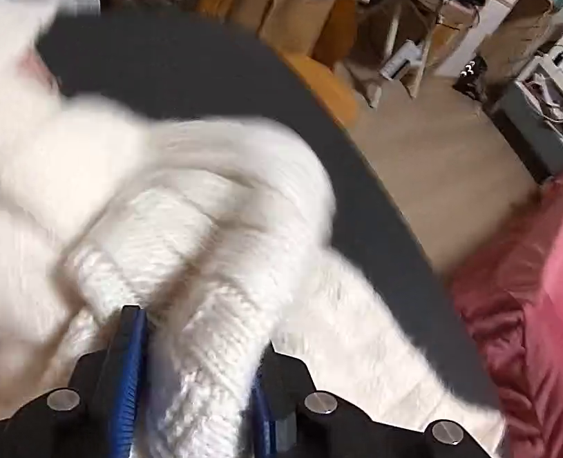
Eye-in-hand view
[request] Given point column 345, row 409 and point column 388, row 146, return the one closer to the camera.
[reply] Point column 345, row 409.
[request] Could you estimate how far point column 292, row 112 is from the camera? Give it in millimetres.
[reply] 325 millimeters.
[request] Depth estimate for point column 274, row 292, please. Give it in millimetres.
[reply] 112 millimeters.
[request] Could you estimate how far point column 58, row 418 is from the camera? Give it in millimetres.
[reply] 65 millimeters.
[request] Tell me if point column 465, row 299 is nearer to the camera than 1000 millimeters. Answer yes or no.
[reply] Yes.
[request] I'm checking: point column 26, row 222 further than 60 millimeters from the camera? Answer yes or no.
[reply] Yes.
